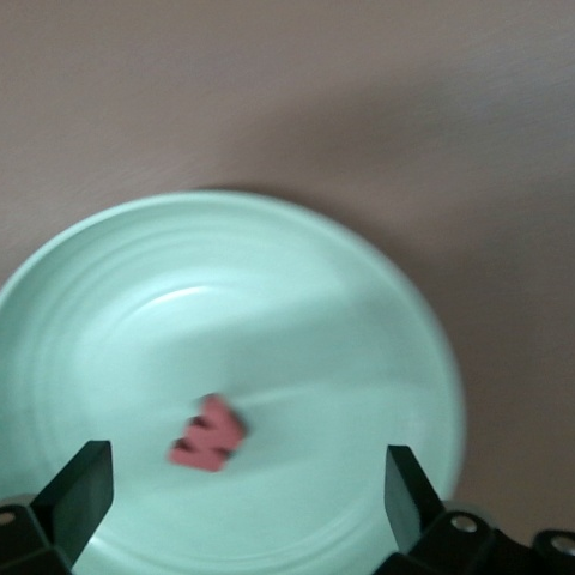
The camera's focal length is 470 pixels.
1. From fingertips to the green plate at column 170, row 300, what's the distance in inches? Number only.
3
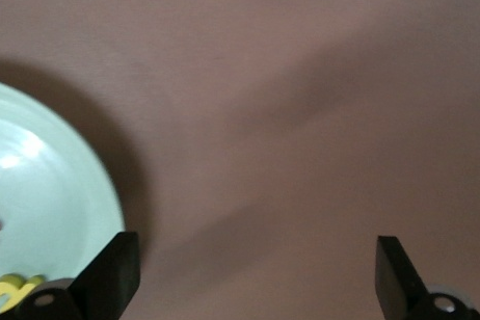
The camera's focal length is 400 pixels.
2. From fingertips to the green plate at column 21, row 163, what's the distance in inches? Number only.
7
